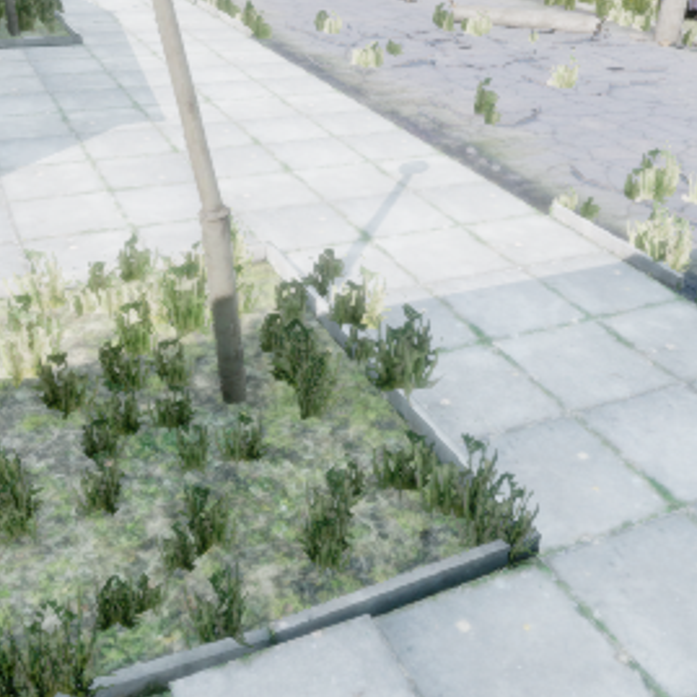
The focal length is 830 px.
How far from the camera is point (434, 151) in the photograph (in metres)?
10.1

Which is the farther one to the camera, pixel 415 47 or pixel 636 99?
pixel 415 47

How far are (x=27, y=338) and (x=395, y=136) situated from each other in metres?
6.42

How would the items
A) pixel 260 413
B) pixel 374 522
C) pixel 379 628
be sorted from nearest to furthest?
1. pixel 379 628
2. pixel 374 522
3. pixel 260 413

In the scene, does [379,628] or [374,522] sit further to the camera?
[374,522]

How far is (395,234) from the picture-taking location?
26.0 feet

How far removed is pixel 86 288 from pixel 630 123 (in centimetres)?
828

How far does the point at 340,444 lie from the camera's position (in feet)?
16.8

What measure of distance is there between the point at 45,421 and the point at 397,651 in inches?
106

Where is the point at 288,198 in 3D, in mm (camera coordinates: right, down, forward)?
(-616, -1557, 8590)

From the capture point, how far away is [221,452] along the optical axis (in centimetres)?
488

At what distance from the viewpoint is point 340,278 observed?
7.06m

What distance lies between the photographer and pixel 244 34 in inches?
615

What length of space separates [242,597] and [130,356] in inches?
91.3

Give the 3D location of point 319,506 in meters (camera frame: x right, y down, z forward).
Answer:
(-0.15, 0.81, 4.26)

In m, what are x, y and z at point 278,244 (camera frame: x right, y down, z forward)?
(-0.64, -0.95, 7.59)

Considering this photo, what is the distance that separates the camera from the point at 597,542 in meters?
4.47

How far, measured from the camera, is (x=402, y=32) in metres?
16.4

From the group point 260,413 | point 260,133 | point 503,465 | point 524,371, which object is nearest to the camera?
point 503,465

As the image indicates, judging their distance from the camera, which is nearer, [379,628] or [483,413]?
[379,628]

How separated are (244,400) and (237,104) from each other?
23.5 ft

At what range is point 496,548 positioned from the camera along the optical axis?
13.8 ft

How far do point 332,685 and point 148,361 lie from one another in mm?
2617
